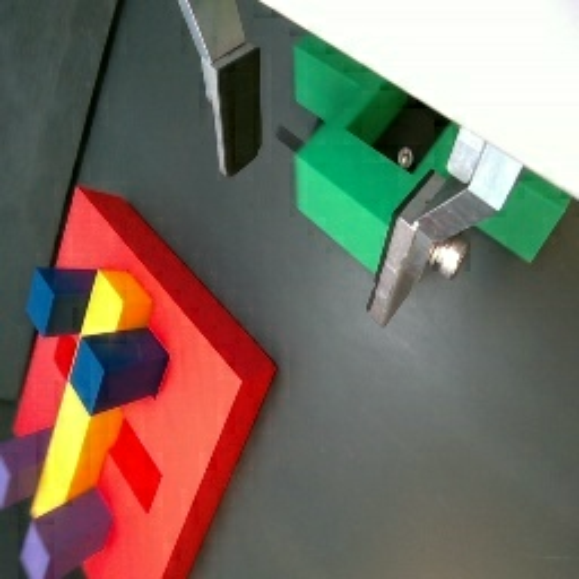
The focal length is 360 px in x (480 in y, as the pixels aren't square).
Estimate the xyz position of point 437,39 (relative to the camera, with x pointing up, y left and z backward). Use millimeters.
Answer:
(35, -29, -65)

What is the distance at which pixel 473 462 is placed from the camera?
226mm

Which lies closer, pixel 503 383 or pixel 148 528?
pixel 503 383

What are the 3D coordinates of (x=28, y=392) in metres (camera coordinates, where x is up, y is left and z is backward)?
(-0.082, 0.278, -0.383)

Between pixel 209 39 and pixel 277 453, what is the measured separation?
237mm

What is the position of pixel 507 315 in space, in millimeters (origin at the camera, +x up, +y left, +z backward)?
(-11, -139, -217)

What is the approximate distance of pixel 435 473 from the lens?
238 millimetres

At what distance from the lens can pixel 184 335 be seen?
27.4 centimetres

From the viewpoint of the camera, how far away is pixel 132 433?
1.128ft

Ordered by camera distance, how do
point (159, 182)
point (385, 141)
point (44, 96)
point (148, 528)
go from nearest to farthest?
point (385, 141) → point (148, 528) → point (159, 182) → point (44, 96)

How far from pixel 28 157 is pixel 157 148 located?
0.558 ft

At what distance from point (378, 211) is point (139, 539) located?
0.939 ft

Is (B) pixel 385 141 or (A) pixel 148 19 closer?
(B) pixel 385 141

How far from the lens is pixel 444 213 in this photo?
0.340ft

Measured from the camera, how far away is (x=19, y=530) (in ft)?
1.31

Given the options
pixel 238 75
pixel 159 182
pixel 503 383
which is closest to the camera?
pixel 238 75

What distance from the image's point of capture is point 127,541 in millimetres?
307

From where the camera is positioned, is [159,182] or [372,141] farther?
[159,182]

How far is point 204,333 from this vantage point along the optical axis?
26.8cm

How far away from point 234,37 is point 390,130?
13.3cm

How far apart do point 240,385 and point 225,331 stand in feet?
0.17

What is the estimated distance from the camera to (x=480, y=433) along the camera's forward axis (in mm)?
225

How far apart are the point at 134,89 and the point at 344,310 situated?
292 millimetres
